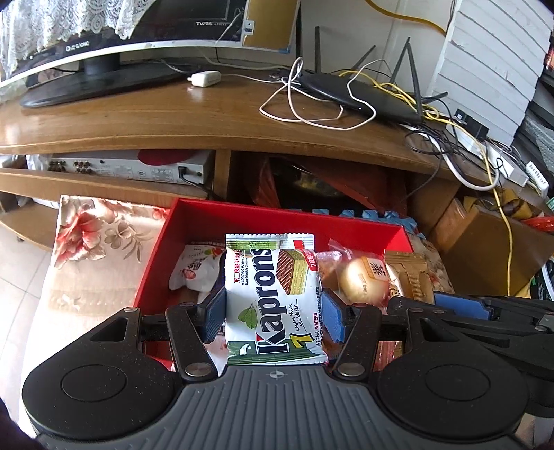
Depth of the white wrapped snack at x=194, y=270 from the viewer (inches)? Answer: approximately 10.6in
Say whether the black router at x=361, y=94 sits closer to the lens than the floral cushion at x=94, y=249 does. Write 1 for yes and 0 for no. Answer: 0
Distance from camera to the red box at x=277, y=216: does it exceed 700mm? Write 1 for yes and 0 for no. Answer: 0
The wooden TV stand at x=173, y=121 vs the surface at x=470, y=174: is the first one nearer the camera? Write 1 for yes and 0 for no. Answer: 1
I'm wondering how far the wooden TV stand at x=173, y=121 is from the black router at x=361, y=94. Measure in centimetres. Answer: approximately 32.2cm
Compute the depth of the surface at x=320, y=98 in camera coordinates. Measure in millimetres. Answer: approximately 406mm
